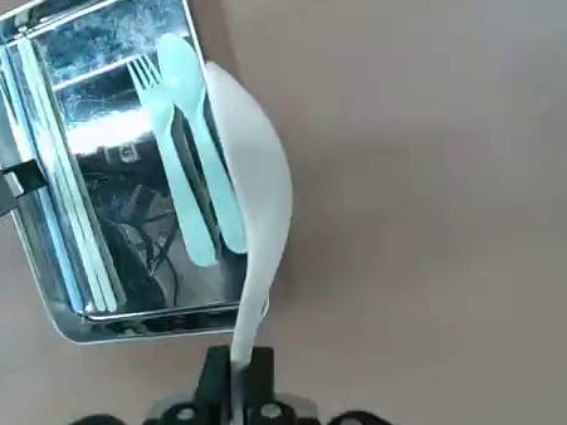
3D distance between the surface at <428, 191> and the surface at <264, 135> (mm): 187
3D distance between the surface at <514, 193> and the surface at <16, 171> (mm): 344
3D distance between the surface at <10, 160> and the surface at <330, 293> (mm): 280
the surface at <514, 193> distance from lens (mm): 290
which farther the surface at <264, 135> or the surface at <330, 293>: surface at <330, 293>
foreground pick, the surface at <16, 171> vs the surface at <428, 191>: surface at <428, 191>
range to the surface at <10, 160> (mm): 392
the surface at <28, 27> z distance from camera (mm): 359
